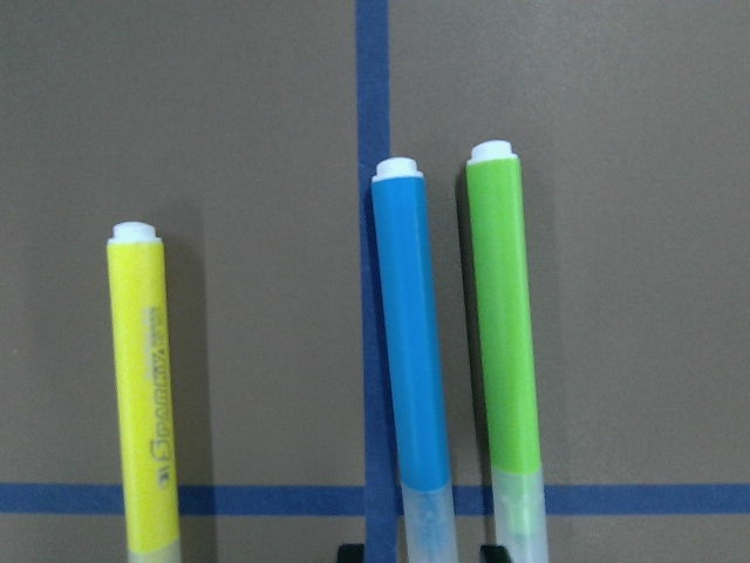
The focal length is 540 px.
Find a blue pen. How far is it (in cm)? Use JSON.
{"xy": [400, 198], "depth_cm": 15.3}
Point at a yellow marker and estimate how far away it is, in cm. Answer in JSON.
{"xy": [134, 249], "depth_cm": 15.5}
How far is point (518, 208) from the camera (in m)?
0.156
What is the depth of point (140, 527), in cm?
15.9
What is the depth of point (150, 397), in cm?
15.8
